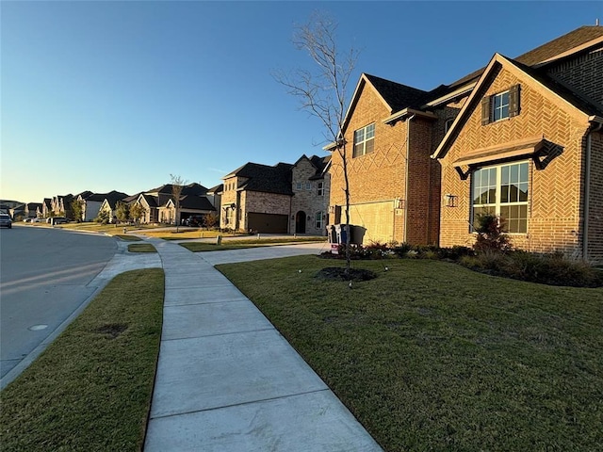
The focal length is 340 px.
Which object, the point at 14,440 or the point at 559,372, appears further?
the point at 559,372

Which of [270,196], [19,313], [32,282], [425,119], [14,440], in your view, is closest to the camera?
[14,440]

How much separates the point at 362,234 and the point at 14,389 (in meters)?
16.1

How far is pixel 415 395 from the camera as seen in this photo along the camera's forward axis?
324cm

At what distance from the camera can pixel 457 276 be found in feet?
25.9

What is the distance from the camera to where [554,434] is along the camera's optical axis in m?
2.65

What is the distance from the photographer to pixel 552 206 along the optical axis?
9.55 metres

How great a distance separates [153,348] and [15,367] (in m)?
1.63

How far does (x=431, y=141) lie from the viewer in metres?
15.7

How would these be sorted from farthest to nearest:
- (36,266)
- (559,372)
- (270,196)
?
(270,196)
(36,266)
(559,372)

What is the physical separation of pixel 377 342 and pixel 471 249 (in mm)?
8151

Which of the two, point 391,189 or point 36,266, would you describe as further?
point 391,189

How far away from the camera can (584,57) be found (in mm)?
10555

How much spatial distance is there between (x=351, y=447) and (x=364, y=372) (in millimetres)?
1153

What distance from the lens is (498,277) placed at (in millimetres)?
7832

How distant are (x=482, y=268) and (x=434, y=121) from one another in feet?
30.9

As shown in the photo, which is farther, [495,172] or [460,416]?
[495,172]

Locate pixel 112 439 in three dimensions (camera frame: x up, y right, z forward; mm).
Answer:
(-1682, -1489, 2660)

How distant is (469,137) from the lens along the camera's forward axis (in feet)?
41.1

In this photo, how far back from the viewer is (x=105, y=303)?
7.12m

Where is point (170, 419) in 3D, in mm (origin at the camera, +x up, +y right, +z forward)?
(-1731, -1175, 3018)

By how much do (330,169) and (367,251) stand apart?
14894mm

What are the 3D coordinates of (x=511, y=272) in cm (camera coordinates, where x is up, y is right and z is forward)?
(-110, 493, 794)
